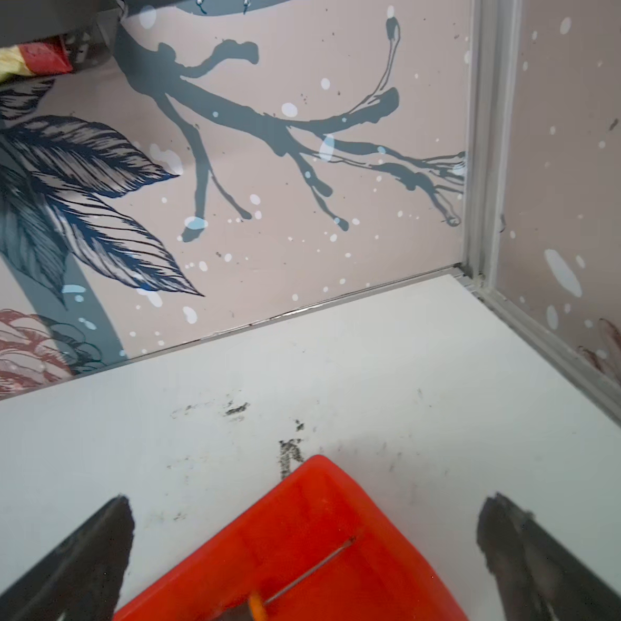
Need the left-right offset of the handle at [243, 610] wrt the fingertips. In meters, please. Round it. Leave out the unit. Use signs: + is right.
-0.04
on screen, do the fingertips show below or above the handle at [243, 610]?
above
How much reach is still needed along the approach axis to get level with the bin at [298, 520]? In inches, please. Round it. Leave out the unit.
4
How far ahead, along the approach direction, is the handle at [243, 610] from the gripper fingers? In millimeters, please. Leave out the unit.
63
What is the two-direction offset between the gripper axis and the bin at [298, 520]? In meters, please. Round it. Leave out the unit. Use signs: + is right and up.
-0.01, -0.16
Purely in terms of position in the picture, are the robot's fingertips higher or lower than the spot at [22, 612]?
higher
